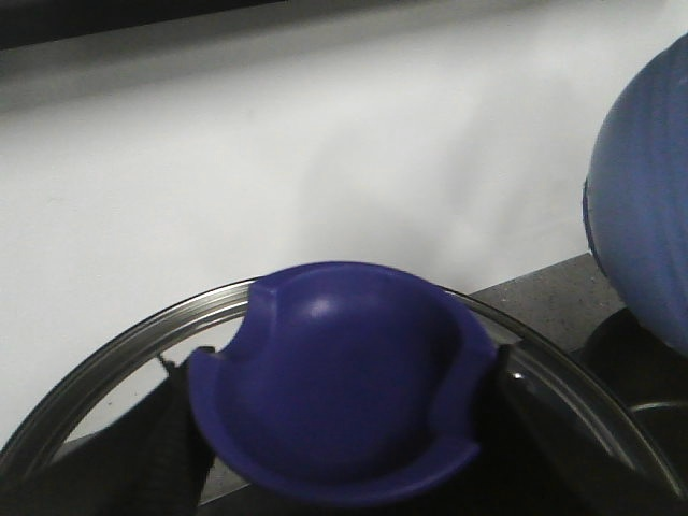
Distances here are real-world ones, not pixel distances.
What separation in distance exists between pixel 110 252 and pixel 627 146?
0.31 m

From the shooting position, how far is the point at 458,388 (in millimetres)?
104

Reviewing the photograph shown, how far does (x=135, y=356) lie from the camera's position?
0.17 metres

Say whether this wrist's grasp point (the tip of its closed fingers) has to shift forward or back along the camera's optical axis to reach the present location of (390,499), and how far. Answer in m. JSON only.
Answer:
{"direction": "back", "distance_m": 0.032}

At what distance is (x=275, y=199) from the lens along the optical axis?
38.5 centimetres

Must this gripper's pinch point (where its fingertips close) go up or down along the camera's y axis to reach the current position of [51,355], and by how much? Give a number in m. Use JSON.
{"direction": "down", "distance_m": 0.051}

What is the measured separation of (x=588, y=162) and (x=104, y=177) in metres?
0.41

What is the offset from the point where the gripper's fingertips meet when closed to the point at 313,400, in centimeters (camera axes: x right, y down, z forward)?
(-0.6, 0.1, -0.7)

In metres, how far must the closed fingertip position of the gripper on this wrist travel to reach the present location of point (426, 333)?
0.02

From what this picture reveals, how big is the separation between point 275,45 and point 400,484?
29.8cm

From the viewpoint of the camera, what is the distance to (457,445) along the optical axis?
0.310ft

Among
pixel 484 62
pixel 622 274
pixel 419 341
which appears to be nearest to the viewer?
pixel 419 341

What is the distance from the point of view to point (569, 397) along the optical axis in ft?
0.59

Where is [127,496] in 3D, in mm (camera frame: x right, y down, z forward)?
(-34, 41, 84)

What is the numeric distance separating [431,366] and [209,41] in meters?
0.27

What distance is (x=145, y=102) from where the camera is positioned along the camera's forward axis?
1.046 ft

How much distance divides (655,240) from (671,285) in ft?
0.06

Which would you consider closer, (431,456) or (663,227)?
(431,456)

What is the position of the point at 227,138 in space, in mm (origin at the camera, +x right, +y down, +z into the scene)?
(-77, -65, 349)

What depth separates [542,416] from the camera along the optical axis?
9.2cm

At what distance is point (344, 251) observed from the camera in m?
0.43

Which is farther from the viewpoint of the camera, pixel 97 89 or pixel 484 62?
pixel 484 62

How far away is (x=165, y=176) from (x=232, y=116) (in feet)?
0.19

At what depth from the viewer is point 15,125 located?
299 mm

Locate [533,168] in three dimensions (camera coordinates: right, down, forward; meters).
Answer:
(0.166, -0.060, 0.467)

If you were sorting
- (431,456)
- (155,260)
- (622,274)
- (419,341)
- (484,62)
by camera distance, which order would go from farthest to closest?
(484,62), (155,260), (622,274), (419,341), (431,456)

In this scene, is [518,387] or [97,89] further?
[97,89]
